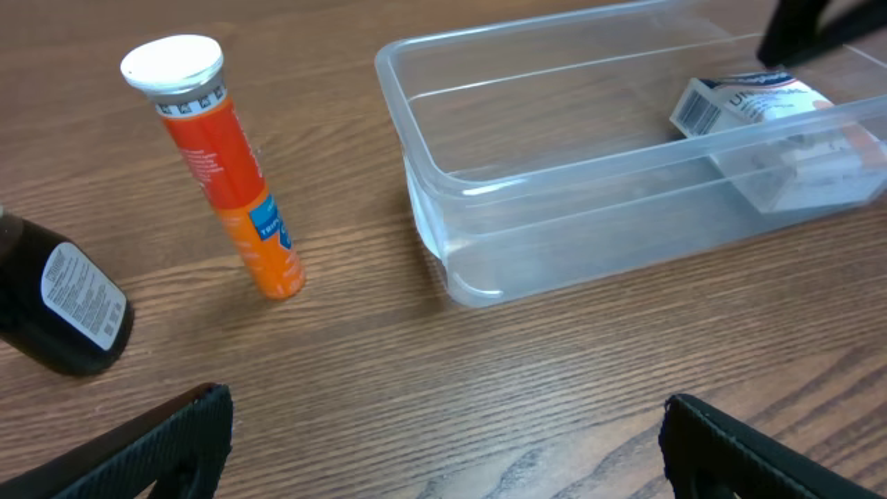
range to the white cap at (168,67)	15.7cm
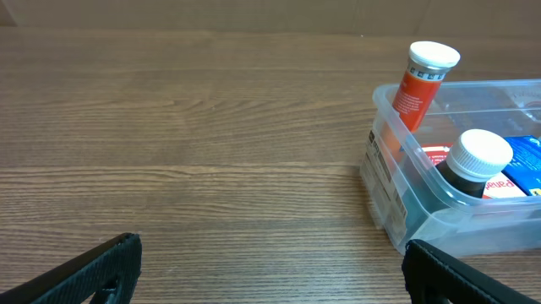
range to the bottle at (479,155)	16.5cm
